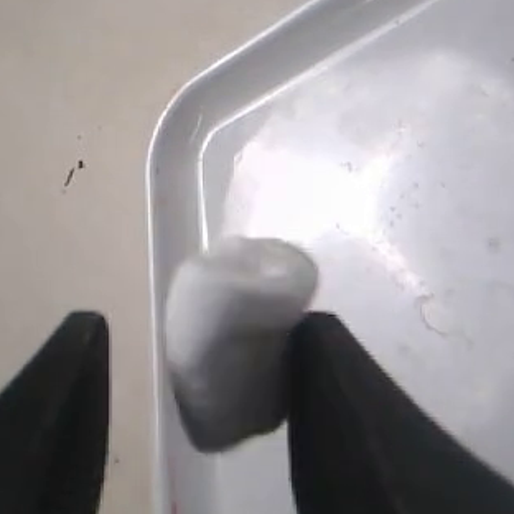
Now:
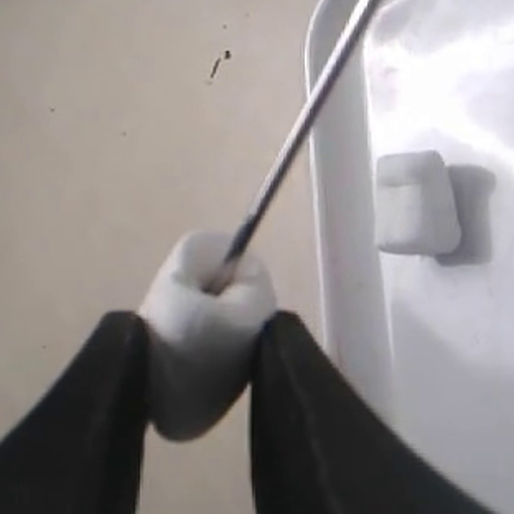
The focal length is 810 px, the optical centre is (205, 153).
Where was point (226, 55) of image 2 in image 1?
[79, 164]
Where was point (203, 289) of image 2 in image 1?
moved
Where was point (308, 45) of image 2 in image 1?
[150, 160]
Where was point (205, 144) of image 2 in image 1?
[57, 253]
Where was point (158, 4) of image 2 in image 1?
[19, 112]
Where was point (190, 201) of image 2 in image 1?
[42, 311]
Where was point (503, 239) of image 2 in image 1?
hidden
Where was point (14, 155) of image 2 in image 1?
out of view
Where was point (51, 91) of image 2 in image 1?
out of view
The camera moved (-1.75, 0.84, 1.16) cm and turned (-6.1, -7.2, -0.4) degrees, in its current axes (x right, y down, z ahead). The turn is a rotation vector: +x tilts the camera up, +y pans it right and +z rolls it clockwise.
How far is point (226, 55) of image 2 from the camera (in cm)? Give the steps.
Match in image 1: (79, 164)
Lens distortion: small
Corrected for the turn = (79, 164) rotated by (6.1, 7.2, 0.4) degrees = (182, 77)
Disparity in x = 182 - 226 = -44 px
Pixels from centre = 182 - 205 = -23 px
Depth = (focal length * move right - pixels from centre * move ahead) / disparity = (810 * (-1.75) - (-23) * 1.16) / (-44) = (-1417.5 - (-26.68)) / (-44) = -1390.82 / (-44) = 31.6 cm
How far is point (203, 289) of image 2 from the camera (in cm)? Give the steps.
Match in image 1: it moved, so can't triangulate
Depth: about 11.6 cm
